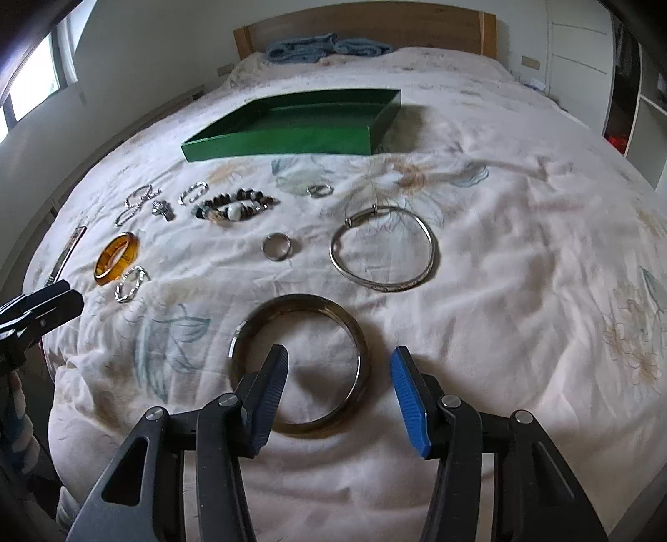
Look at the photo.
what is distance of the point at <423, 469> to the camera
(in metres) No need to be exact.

around 0.09 metres

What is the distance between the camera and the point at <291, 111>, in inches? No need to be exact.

around 16 inches

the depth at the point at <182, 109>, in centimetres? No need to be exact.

around 87 centimetres

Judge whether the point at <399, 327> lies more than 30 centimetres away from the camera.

no

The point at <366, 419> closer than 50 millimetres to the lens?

no

